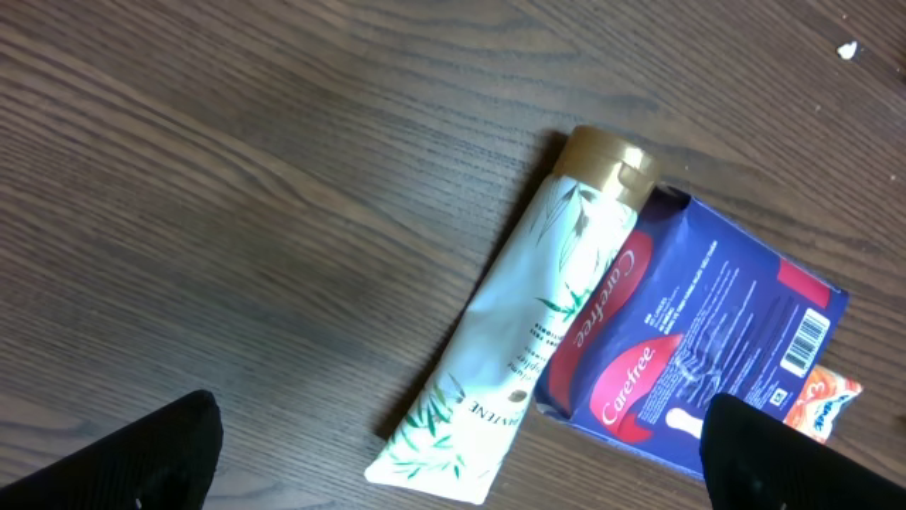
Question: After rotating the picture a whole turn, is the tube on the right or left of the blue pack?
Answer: Left.

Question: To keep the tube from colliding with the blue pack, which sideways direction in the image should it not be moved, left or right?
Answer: Right.

